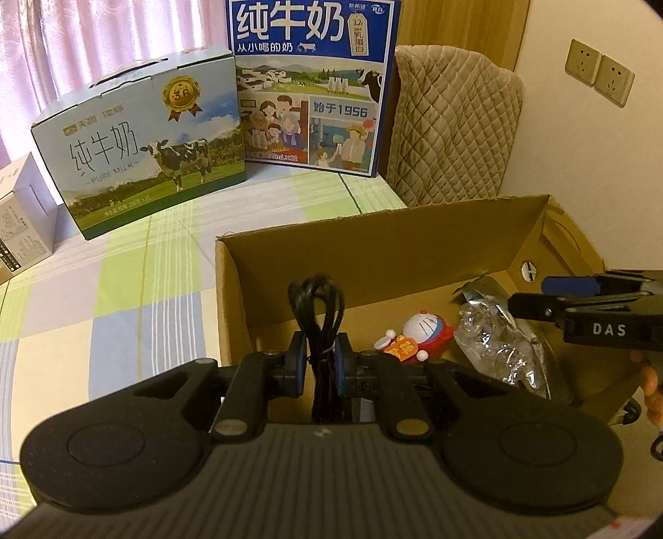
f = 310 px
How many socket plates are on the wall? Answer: There are two socket plates on the wall.
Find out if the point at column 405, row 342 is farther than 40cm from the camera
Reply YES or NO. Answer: NO.
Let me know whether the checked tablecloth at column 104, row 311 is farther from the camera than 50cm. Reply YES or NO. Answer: NO.
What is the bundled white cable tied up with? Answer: The bundled cable is black, not white.
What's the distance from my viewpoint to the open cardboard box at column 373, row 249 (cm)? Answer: Around 25.2cm.
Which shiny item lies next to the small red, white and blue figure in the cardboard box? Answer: A crinkled silver bag lies next to the figure.
